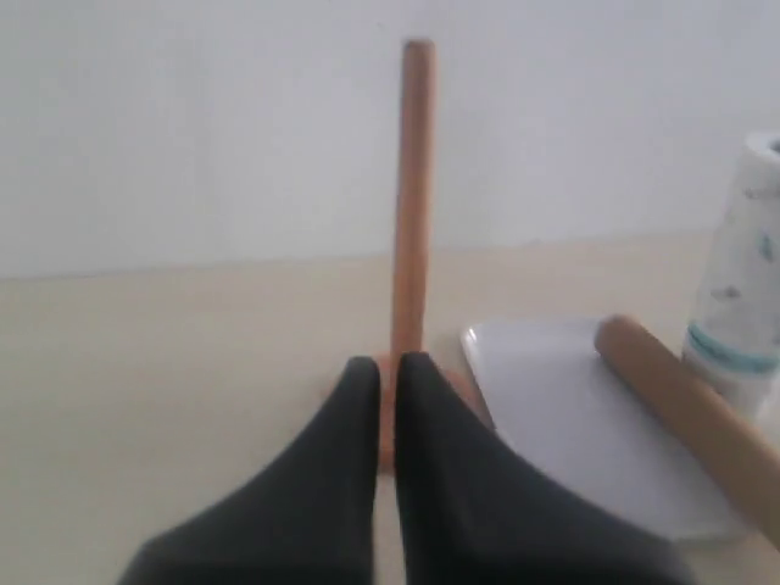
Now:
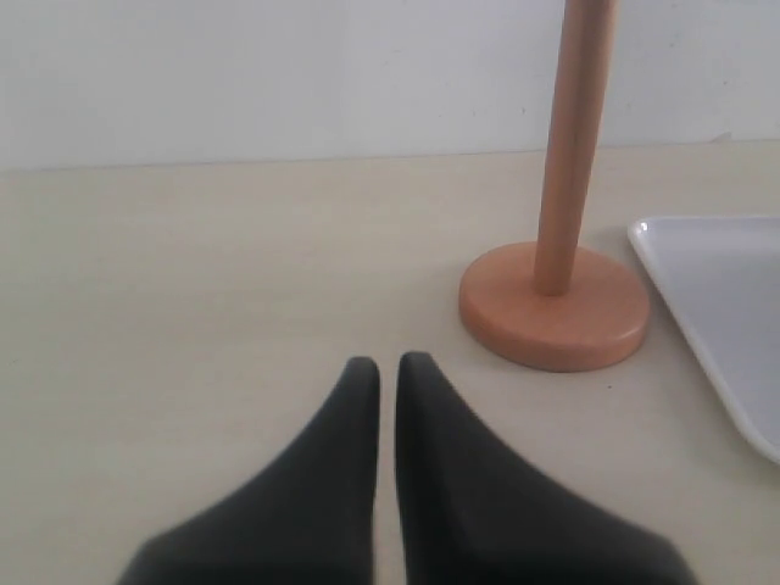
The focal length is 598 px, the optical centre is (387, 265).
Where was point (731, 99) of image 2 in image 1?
[537, 216]
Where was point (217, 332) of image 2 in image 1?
[124, 465]
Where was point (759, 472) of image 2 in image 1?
hidden
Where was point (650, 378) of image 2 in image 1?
hidden
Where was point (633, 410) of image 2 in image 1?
hidden
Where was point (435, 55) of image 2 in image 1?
[304, 190]
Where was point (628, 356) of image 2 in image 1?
hidden
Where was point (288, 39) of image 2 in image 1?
[173, 181]
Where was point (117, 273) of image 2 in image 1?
[21, 412]
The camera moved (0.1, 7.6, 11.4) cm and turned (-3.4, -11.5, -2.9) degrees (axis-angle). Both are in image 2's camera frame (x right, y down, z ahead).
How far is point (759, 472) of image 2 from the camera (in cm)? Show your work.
In image 1: hidden, so can't triangulate
Estimated depth ≈ 30.8 cm
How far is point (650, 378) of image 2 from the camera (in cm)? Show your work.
In image 1: hidden, so can't triangulate
Estimated depth ≈ 36.8 cm
